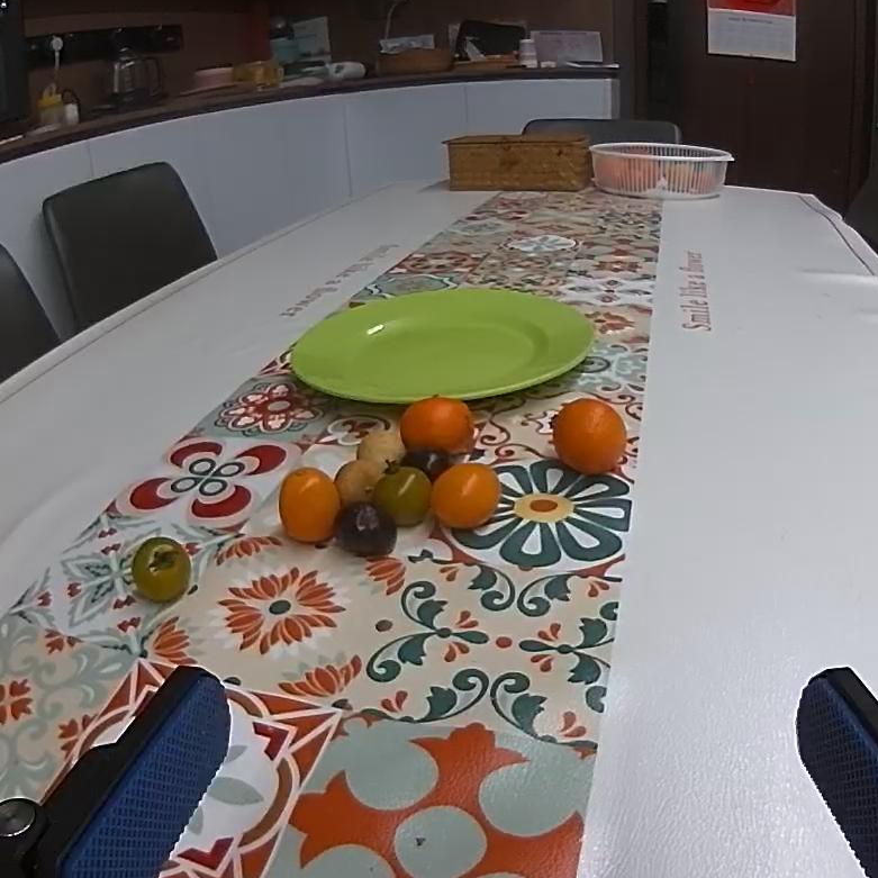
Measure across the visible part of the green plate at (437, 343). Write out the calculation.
True span ≈ 22.1 cm
Opposite edges: (291, 357), (592, 333)
Span in pixels = √((592 − 291)² + (357 − 333)²) = 302 px
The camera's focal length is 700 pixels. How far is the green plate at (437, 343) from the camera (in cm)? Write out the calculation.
Depth = focal length × true span / span in pixels = 700 × 22.1 / 302 = 51.2 cm
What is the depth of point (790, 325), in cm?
56.8
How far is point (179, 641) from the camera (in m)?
0.27
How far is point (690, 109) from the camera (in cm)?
229.4
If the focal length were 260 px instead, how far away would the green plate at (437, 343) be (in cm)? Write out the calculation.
Depth = focal length × true span / span in pixels = 260 × 22.1 / 302 = 19.0 cm
